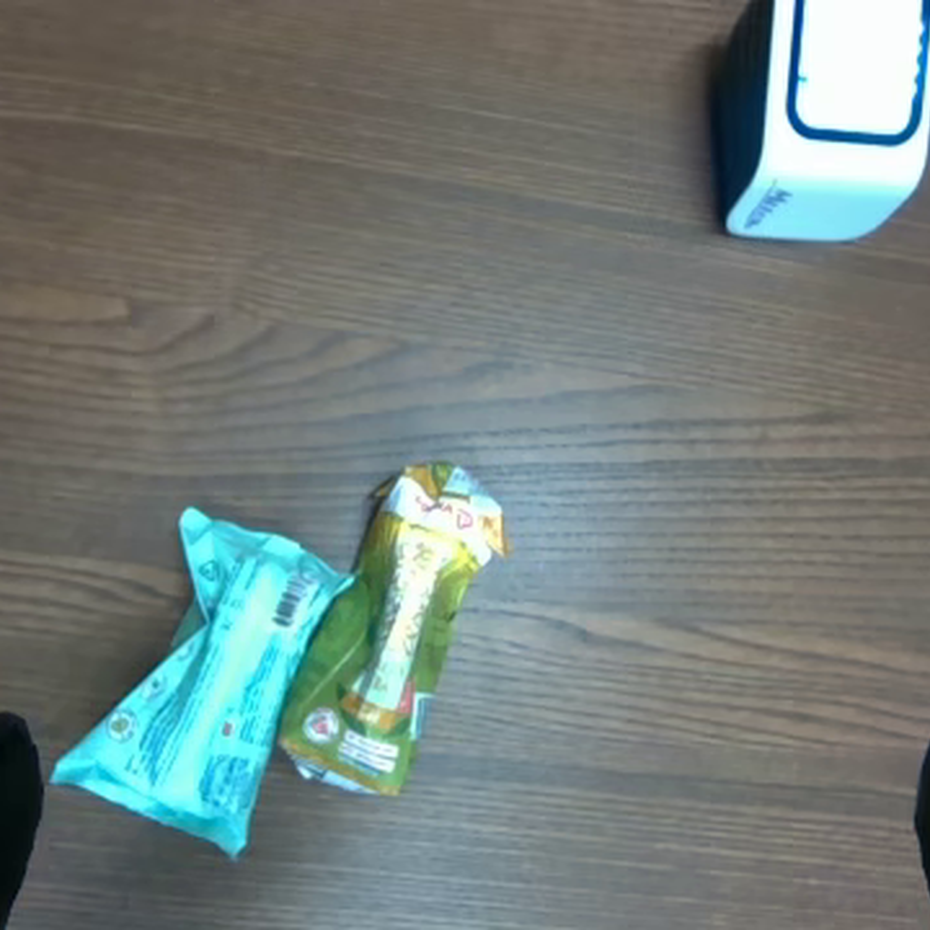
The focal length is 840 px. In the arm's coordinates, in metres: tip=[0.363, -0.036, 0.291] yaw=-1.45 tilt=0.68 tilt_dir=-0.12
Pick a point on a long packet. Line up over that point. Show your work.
Long packet: pixel (368, 680)
Where the gripper would land: (343, 671)
Gap right in the image ≈ 0.010 m
Gap up in the image ≈ -0.003 m
Image right, in the arm's axes = (cos(yaw), sin(yaw)) = (cos(-1.45), sin(-1.45)) = (0.121, -0.993)
Image up, in the arm's axes = (-sin(yaw), cos(yaw)) = (0.993, 0.121)
Move = gap right × image right + gap up × image up = 0.010 × (0.121, -0.993) + (-0.003) × (0.993, 0.121) = (-0.002, -0.010) m
Target = tip + move = (0.363, -0.036) + (-0.002, -0.010) = (0.361, -0.046) m
Length of the move = √((-0.002)² + (-0.010)²) = 0.010 m
Lined up before moving (within 0.02 m)? 0.010 < 0.02, so yes
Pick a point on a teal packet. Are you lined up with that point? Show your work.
Teal packet: pixel (171, 758)
Where the gripper would land: (343, 671)
Gap right in the image ≈ -0.068 m
Gap up in the image ≈ -0.034 m
Image right, in the arm's axes = (cos(yaw), sin(yaw)) = (cos(-1.45), sin(-1.45)) = (0.121, -0.993)
Image up, in the arm's axes = (-sin(yaw), cos(yaw)) = (0.993, 0.121)
Move = gap right × image right + gap up × image up = -0.068 × (0.121, -0.993) + (-0.034) × (0.993, 0.121) = (-0.042, 0.063) m
Target = tip + move = (0.363, -0.036) + (-0.042, 0.063) = (0.321, 0.027) m
Length of the move = √((-0.042)² + 0.063²) = 0.076 m
Lined up (within 0.02 m)? 0.076 ≥ 0.02, so no
